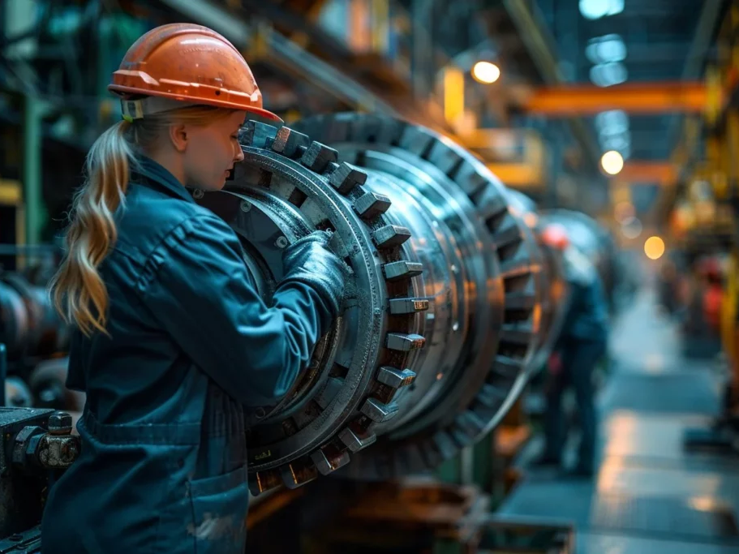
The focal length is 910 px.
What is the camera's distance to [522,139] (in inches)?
466

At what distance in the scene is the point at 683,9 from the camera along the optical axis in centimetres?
1510

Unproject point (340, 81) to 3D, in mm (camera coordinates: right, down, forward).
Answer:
(-184, -1228, 5697)

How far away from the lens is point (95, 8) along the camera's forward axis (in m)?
5.82

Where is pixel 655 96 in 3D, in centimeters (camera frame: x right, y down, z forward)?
(385, -244, 1231)

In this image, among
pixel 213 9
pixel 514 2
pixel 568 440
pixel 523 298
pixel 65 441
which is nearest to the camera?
pixel 65 441

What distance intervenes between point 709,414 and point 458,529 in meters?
5.33

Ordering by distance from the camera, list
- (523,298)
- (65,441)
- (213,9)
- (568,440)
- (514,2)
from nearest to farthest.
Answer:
(65,441), (523,298), (213,9), (568,440), (514,2)

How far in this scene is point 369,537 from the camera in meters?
3.44

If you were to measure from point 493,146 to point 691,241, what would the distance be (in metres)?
4.14

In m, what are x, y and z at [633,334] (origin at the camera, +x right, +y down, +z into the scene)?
(4.93, 1.08, 17.07)

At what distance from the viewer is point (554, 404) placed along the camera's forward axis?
6077 mm

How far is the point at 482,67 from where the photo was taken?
278 inches

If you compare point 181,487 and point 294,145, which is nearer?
point 181,487

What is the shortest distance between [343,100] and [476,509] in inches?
123

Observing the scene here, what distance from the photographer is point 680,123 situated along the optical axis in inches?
814

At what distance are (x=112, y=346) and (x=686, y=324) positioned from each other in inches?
589

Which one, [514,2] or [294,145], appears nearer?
[294,145]

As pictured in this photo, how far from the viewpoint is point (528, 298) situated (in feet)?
9.74

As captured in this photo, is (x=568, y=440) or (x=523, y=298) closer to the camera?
(x=523, y=298)

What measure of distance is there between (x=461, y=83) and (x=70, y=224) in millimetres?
7696

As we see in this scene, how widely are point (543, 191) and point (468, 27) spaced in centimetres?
259

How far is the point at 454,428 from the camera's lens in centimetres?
279
